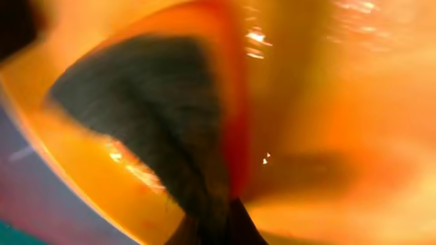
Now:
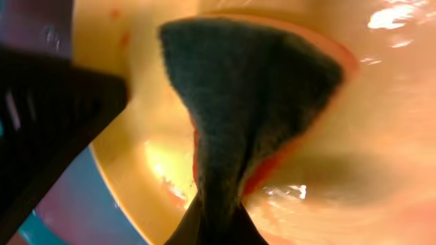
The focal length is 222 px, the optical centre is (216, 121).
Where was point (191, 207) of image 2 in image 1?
on the gripper
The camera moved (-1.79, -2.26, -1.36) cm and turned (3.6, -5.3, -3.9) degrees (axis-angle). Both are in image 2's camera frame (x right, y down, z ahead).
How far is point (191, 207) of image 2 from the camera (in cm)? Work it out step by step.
Match in image 1: it moves with the camera, so can't triangulate
Estimated depth ≈ 7.5 cm
